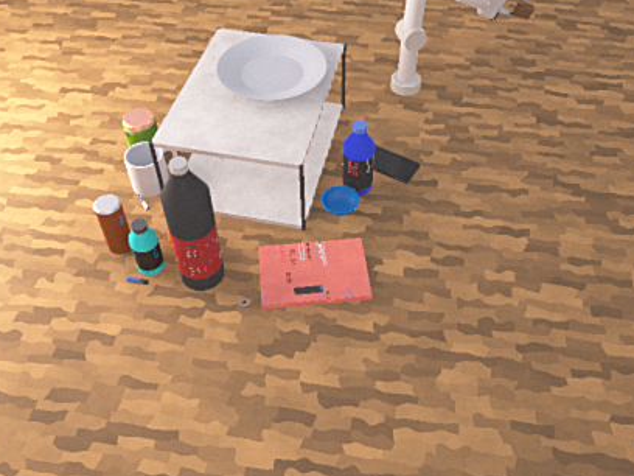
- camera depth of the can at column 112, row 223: 1.32 metres.
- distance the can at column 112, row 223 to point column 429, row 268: 0.64 metres.
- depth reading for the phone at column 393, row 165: 1.56 metres.
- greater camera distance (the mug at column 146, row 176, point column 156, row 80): Point column 156, row 80.
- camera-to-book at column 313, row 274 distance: 1.35 metres.
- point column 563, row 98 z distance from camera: 1.73 metres.
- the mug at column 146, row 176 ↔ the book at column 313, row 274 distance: 0.44 metres.
